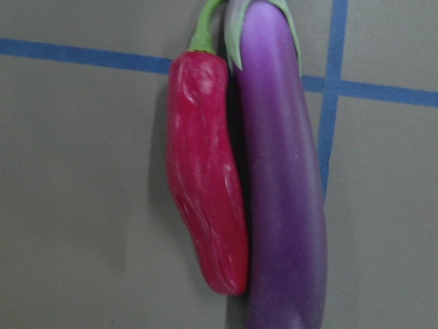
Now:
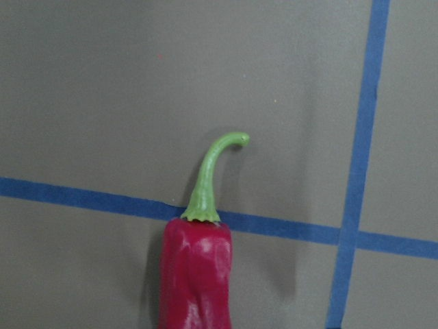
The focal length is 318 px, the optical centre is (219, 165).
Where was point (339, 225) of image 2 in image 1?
[323, 75]
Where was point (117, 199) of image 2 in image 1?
[128, 57]
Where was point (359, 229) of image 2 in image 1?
[341, 78]
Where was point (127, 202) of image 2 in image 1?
[137, 60]
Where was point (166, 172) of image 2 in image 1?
[170, 33]
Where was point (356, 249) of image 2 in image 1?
[339, 95]
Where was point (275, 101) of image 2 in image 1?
out of view
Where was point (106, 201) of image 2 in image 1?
[119, 59]
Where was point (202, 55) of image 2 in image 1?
out of view
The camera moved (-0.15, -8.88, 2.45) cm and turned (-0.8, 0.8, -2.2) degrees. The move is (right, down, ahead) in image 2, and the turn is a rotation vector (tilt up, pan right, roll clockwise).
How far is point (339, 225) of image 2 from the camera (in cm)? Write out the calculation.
In image 1: (323, 75)
Lens distortion: small
With the camera's turn undone = (323, 75) rotated by (0.8, -0.8, 2.2) degrees = (322, 75)
Shift in y = 75 - 225 = -150 px
Pixels from centre = 75 - 165 = -90 px
Depth = (focal length × move down - pixels from centre × move ahead) / shift = (318 × (-8.88) - (-90) × 2.45) / (-150) = (-2823.84 - (-220.5)) / (-150) = -2603.34 / (-150) = 17.4 cm
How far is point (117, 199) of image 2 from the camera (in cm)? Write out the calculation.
In image 1: (128, 57)
Lens distortion: small
With the camera's turn undone = (128, 57) rotated by (0.8, -0.8, 2.2) degrees = (127, 48)
Shift in y = 48 - 199 = -151 px
Pixels from centre = 48 - 165 = -117 px
Depth = (focal length × move down - pixels from centre × move ahead) / shift = (318 × (-8.88) - (-117) × 2.45) / (-151) = (-2823.84 - (-286.65)) / (-151) = -2537.19 / (-151) = 16.8 cm
